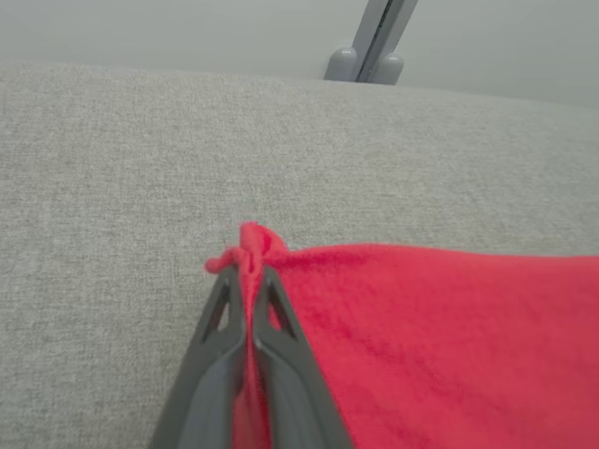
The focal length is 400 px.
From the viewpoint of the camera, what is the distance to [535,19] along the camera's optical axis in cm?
62.6

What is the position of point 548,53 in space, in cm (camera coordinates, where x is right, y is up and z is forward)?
(39.0, 26.9, 67.5)

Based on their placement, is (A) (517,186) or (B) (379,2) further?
(B) (379,2)

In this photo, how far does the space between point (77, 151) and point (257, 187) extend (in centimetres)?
8.4

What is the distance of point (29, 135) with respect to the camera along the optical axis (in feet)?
0.574

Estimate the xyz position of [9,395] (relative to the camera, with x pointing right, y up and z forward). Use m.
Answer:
(-0.083, -0.049, 0.102)

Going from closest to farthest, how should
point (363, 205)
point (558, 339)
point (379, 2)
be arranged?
point (558, 339), point (363, 205), point (379, 2)

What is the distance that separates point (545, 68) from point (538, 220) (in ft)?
2.015

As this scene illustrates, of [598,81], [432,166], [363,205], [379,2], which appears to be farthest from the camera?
[598,81]

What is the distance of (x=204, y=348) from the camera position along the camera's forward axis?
7.5 cm

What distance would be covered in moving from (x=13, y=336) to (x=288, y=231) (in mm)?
106

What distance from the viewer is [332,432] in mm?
60

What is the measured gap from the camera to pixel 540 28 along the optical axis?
63.8 centimetres

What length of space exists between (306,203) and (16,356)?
0.125m

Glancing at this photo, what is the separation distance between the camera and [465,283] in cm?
16.1

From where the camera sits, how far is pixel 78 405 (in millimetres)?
105

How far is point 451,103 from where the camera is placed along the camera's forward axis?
300mm

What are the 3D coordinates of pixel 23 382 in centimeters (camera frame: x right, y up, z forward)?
(-8.1, -4.6, 10.5)

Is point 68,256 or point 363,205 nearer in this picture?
point 68,256

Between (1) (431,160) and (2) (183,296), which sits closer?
(2) (183,296)

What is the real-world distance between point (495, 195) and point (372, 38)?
0.462m

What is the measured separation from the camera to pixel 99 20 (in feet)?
1.601

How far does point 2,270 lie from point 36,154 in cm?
6.4
